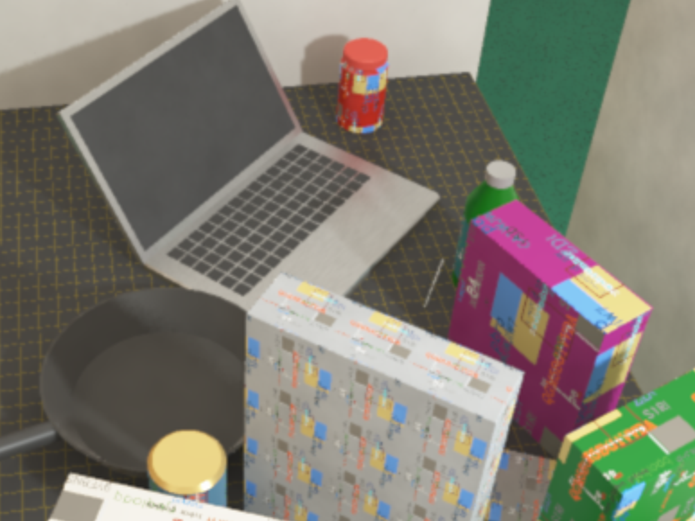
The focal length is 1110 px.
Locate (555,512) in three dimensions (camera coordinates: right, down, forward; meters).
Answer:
(0.166, 0.202, 0.906)

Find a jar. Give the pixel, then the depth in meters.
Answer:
(361, 85), 1.414 meters

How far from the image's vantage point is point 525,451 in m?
1.11

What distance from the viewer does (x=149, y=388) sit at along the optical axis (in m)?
1.13

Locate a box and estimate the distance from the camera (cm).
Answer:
(516,498), 103.5 cm

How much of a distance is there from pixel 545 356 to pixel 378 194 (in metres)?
0.38

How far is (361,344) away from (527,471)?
315 millimetres

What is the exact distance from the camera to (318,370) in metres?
0.84

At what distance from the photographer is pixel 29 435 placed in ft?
3.34

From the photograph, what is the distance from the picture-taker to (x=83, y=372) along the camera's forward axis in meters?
1.14

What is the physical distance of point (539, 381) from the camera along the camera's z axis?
107.9 cm

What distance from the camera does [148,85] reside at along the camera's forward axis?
1.27m

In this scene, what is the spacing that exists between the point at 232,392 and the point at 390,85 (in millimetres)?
599

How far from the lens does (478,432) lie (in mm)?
792

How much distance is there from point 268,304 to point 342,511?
8.16 inches

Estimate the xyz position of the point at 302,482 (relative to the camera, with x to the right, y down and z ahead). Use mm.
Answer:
(-38, 187, 938)
